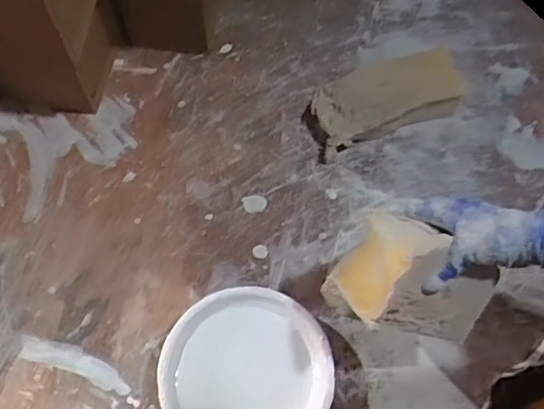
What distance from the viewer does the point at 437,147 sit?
739 mm

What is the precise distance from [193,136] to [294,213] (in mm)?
167

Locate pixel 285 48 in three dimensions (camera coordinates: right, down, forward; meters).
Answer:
(0.018, -0.214, 0.802)

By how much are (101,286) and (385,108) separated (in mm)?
397

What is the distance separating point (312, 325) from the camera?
1.999ft

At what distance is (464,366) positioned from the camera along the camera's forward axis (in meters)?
0.642

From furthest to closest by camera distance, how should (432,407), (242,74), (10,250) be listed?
(242,74), (10,250), (432,407)

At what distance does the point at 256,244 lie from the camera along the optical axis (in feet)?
2.291

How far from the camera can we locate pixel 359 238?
69.2 centimetres

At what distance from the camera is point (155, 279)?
688 millimetres

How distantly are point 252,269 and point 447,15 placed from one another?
448 mm

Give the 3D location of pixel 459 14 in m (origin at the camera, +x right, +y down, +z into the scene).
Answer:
(0.259, -0.263, 0.812)

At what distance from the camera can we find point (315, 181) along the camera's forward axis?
0.726 meters

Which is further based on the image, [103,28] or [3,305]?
[103,28]

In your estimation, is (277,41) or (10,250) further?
(277,41)

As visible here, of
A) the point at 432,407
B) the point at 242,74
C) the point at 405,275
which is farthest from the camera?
the point at 242,74

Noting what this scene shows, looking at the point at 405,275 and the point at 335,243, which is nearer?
the point at 405,275

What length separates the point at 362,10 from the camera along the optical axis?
0.817 metres

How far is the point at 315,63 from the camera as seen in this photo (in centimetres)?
78.7

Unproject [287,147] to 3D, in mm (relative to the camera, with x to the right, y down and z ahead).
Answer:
(20, -73, 744)

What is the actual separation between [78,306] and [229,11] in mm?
454

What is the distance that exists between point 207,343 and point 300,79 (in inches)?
14.58

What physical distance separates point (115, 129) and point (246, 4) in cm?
25.8
